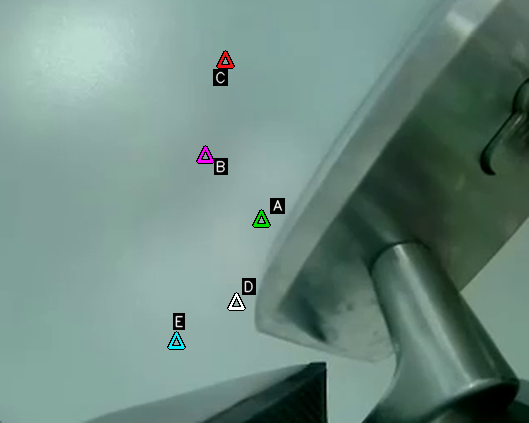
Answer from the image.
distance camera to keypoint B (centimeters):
56
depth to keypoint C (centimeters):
59
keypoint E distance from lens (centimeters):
50
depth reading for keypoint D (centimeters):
52
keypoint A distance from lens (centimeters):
56
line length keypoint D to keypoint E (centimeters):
14
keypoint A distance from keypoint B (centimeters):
18
